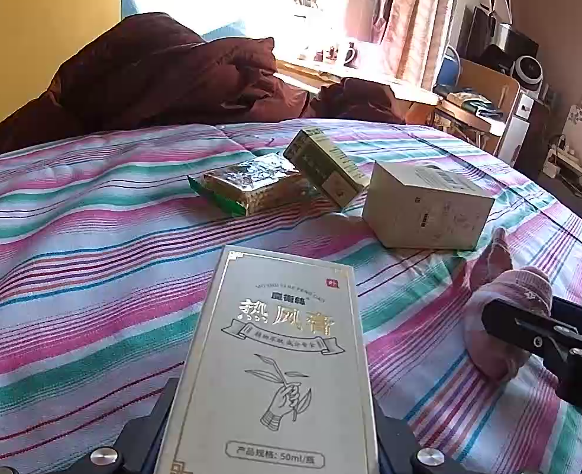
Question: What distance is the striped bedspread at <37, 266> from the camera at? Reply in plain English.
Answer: The depth of the striped bedspread at <37, 266> is 16.7 centimeters.

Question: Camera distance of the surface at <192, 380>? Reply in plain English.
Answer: The scene depth at the surface at <192, 380> is 8.4 centimeters.

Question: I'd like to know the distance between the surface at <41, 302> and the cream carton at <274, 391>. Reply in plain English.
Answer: The real-world distance between the surface at <41, 302> and the cream carton at <274, 391> is approximately 13.9 centimeters.

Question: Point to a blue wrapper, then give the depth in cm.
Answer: I don't see a blue wrapper.

